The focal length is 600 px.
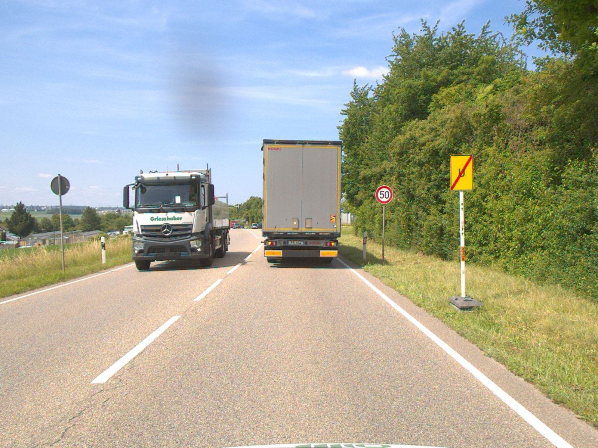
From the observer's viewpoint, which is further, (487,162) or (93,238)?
(93,238)

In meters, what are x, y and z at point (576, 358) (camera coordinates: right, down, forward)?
(2.96, 1.37, 6.37)

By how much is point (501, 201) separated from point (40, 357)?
12426mm

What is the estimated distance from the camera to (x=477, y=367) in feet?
21.1

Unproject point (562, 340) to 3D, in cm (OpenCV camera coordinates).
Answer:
(340, 143, 771)

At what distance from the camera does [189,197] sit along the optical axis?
22.1 metres

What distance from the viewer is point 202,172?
22509mm

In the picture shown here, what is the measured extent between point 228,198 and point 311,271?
12774 mm

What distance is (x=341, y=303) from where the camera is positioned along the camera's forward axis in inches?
442

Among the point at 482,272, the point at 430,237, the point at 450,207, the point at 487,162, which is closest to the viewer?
the point at 482,272

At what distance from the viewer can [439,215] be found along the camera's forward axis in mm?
21318

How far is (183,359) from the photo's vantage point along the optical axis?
6.74 meters

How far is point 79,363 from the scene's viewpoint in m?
6.68

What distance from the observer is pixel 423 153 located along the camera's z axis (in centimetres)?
2256

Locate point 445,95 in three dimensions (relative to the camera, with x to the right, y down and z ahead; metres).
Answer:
(9.08, -7.63, 37.25)

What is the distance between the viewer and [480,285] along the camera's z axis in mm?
12911

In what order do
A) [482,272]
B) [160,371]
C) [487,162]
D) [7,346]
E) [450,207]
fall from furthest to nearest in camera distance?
[450,207] > [487,162] > [482,272] > [7,346] > [160,371]

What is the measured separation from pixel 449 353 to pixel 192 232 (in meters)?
14.5

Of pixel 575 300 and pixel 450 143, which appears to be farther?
pixel 450 143

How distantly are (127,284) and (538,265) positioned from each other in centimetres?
997

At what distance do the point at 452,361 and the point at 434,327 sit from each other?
2.23 metres

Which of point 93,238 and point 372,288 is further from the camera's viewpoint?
point 93,238

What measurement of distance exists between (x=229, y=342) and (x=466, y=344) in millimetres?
2999
